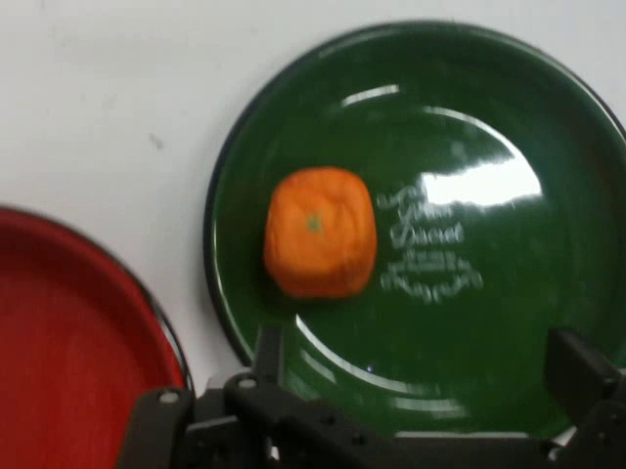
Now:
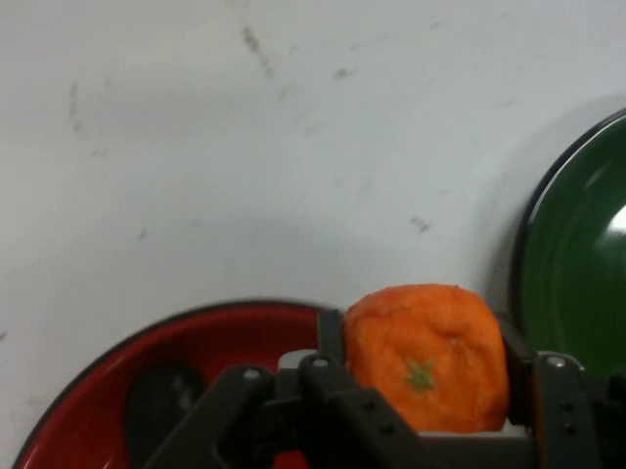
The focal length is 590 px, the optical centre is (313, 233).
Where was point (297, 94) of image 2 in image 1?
[42, 14]
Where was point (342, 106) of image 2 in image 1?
[85, 28]
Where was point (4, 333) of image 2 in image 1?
out of view
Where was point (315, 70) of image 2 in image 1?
out of view
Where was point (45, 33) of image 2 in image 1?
out of view
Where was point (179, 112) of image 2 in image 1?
out of view
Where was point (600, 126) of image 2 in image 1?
[302, 62]
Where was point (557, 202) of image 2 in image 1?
[260, 131]
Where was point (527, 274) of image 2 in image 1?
[220, 195]
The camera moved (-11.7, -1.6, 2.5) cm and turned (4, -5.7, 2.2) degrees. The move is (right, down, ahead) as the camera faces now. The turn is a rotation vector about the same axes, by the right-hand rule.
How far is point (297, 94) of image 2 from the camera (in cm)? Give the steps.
In image 1: (42, 14)
Lens distortion: small
Without the rotation = (42, 14) rotated by (-4, 5.7, -2.2) degrees = (108, 76)
Disparity in x = 108 - 297 = -189 px
Pixels from centre = 108 - 313 = -205 px
Depth = (focal length * move right - pixels from centre * move ahead) / disparity = (590 * (-11.7) - (-205) * 2.5) / (-189) = (-6903 - (-512.5)) / (-189) = -6390.5 / (-189) = 33.8 cm
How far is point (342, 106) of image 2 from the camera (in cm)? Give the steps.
In image 1: (85, 28)
Lens distortion: small
Without the rotation = (85, 28) rotated by (-4, 5.7, -2.2) degrees = (148, 86)
Disparity in x = 148 - 342 = -194 px
Pixels from centre = 148 - 313 = -165 px
Depth = (focal length * move right - pixels from centre * move ahead) / disparity = (590 * (-11.7) - (-165) * 2.5) / (-194) = (-6903 - (-412.5)) / (-194) = -6490.5 / (-194) = 33.5 cm
